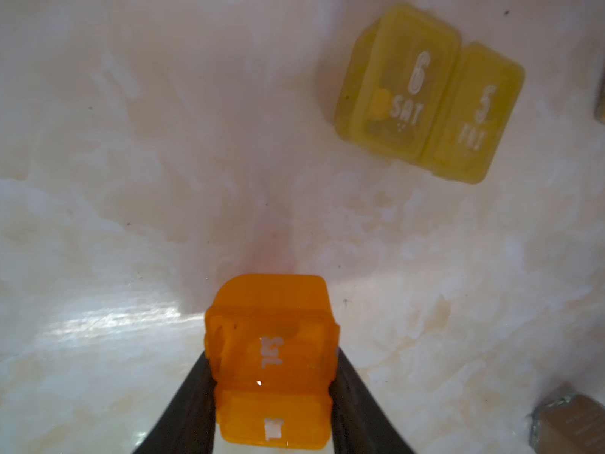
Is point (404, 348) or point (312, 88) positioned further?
point (404, 348)

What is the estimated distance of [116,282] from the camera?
9.7 centimetres

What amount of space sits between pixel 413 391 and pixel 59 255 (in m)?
0.192

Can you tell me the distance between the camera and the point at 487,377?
17.7cm

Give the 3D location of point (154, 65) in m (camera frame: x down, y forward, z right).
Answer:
(-0.054, 0.084, -0.053)

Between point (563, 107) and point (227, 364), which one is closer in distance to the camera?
point (227, 364)

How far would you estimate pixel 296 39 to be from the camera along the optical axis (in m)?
0.096

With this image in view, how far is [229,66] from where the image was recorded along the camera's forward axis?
0.300 ft

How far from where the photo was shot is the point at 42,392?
98mm

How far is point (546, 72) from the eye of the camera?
0.134m

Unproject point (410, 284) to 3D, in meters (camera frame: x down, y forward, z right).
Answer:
(0.028, 0.141, 0.055)

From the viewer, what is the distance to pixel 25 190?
0.080 m

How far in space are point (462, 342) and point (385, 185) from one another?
0.348 feet

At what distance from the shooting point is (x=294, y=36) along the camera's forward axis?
0.314 ft

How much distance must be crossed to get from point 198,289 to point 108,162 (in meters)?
0.058

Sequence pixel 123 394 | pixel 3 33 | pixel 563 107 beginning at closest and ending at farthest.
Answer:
pixel 3 33 < pixel 123 394 < pixel 563 107

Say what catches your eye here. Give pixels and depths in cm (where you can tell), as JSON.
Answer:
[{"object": "small translucent orange plastic pillbox", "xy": [269, 307]}, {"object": "glossy marbled table", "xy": [76, 197], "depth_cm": 8.6}]

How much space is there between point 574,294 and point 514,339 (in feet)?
0.155
